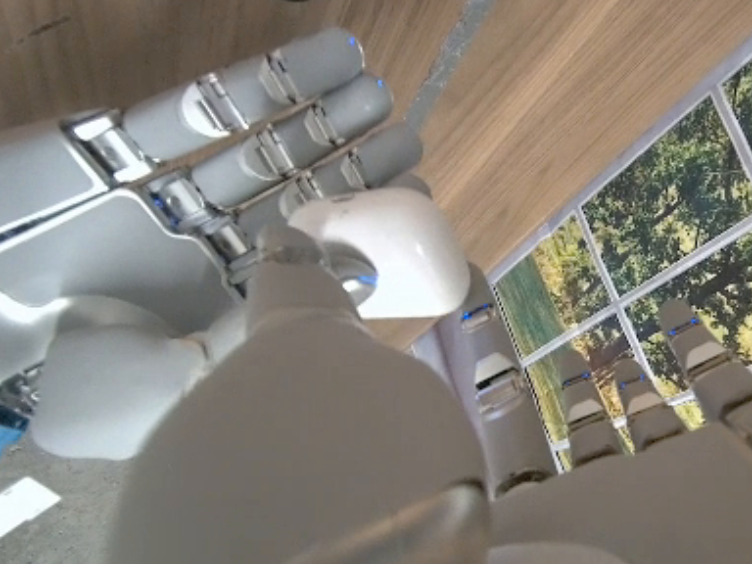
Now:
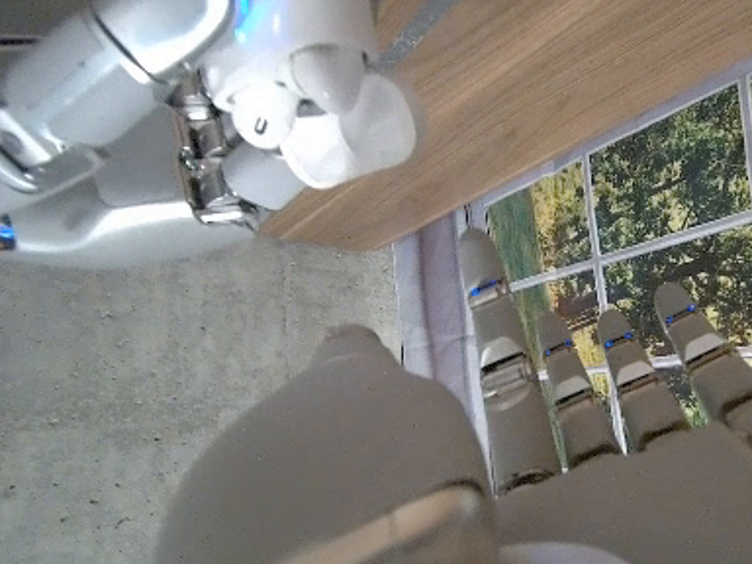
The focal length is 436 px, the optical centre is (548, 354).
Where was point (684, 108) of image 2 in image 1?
[663, 134]
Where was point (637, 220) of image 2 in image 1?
[646, 253]
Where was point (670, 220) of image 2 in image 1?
[681, 243]
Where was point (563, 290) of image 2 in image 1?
[590, 342]
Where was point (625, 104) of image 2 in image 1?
[605, 150]
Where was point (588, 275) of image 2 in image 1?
[612, 320]
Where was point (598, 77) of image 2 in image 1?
[574, 135]
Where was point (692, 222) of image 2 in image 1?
[703, 238]
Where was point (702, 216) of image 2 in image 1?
[712, 230]
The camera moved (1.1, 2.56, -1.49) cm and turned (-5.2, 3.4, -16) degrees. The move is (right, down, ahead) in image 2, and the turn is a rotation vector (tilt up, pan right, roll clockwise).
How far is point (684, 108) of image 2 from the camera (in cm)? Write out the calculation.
In image 1: (663, 134)
Lens distortion: small, but non-square pixels can throw off triangulation
Depth by eye ≈ 47.9 cm
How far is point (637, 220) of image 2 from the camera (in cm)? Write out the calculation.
In image 1: (646, 253)
Lens distortion: small, but non-square pixels can throw off triangulation
Depth by eye ≈ 52.5 cm
